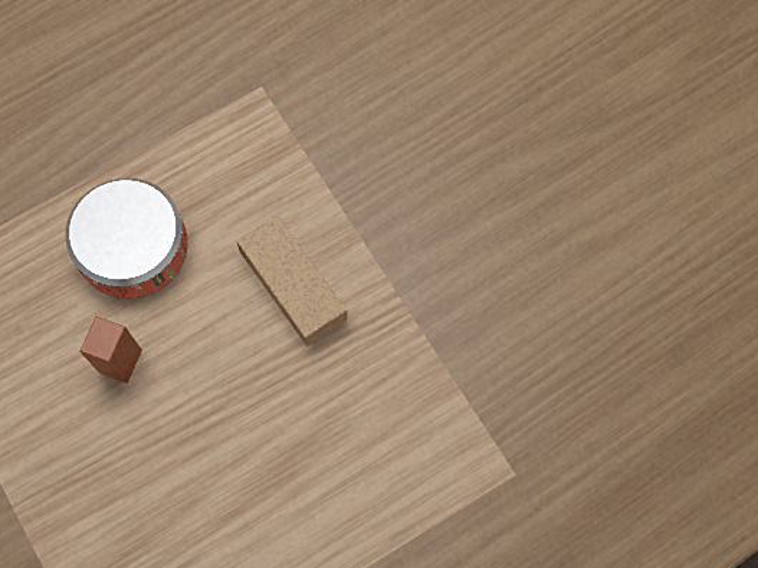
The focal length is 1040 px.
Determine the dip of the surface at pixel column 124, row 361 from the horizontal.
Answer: 90°
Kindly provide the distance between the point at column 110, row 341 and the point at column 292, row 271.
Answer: 14.1 cm
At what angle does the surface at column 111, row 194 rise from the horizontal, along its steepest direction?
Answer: 0°
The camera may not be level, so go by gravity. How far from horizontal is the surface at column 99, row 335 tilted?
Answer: 0°
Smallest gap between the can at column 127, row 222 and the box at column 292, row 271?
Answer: 3.9 cm
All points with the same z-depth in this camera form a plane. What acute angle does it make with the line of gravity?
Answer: 70°
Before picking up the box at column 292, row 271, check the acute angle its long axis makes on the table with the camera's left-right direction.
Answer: 55°
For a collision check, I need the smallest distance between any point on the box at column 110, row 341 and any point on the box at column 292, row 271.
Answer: 10.1 cm
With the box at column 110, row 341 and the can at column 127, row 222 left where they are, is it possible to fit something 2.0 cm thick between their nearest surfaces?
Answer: Yes
